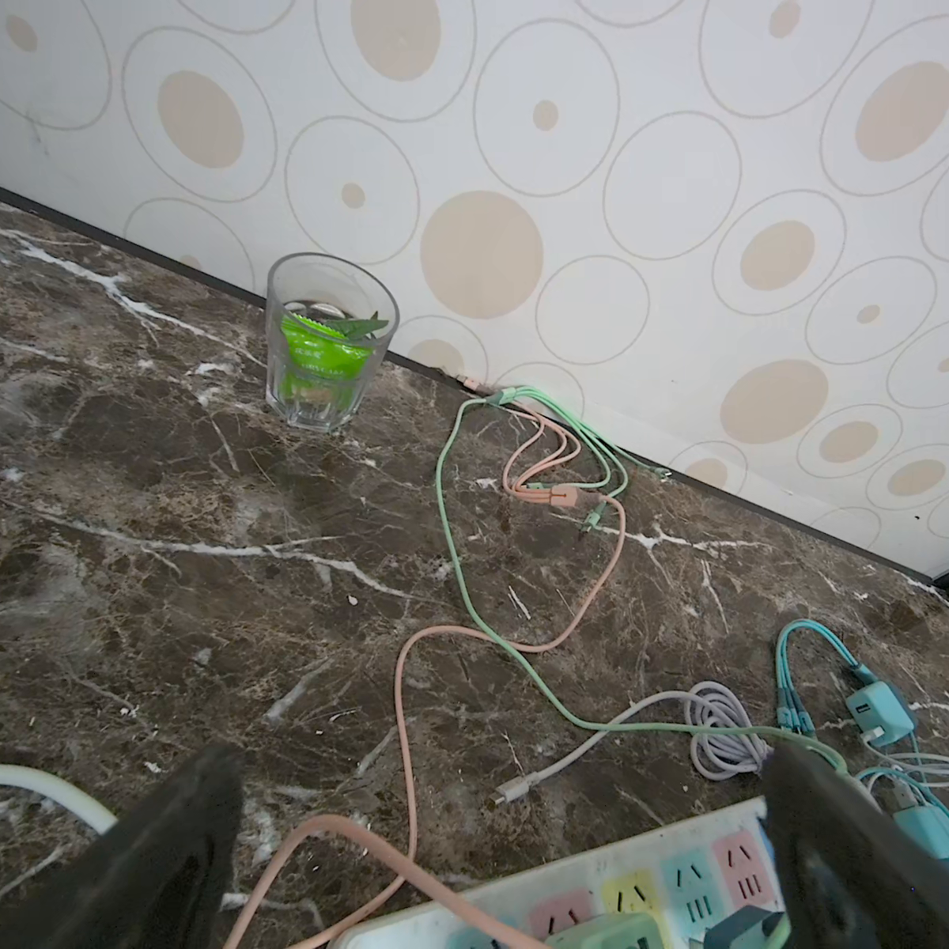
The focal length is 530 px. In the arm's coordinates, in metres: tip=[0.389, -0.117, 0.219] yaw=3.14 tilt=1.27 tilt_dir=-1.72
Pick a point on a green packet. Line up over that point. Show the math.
Green packet: pixel (327, 344)
Spot straight below the gripper: (292, 919)
Error right in the picture ≈ -0.062 m, after correcting for the viewing angle (in raw pixels, the point is right of the landing spot)
Error up in the picture ≈ 0.260 m
Picture right, in the arm's axes = (cos(yaw), sin(yaw)) = (cos(3.14), sin(3.14)) = (-1.000, 0.002)
Picture up, in the arm's axes = (-sin(yaw), cos(yaw)) = (-0.002, -1.000)
Move = error right · picture right + error up · picture up = -0.062 · (-1.000, 0.002) + 0.260 · (-0.002, -1.000) = (0.061, -0.260) m
New position = tip + move = (0.389, -0.117) + (0.061, -0.260) = (0.450, -0.377) m
Length of the move = √(0.061² + (-0.260)²) = 0.267 m
Lined up already (within 0.02 m)? 0.267 ≥ 0.02, so no
